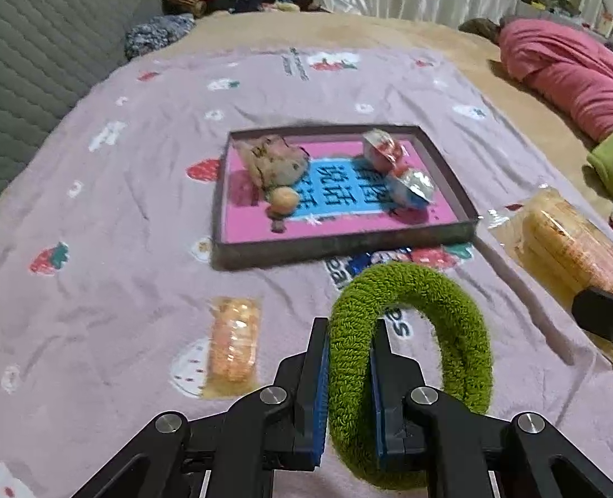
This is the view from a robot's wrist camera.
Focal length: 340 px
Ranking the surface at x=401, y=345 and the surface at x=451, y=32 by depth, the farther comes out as the surface at x=451, y=32.
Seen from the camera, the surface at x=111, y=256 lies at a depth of 0.356 meters.
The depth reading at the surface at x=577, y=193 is 0.458 meters.
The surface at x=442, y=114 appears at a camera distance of 0.588 meters.
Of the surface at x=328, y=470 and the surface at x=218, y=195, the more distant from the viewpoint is the surface at x=218, y=195.
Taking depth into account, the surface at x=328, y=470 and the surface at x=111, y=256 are 0.318 meters apart.
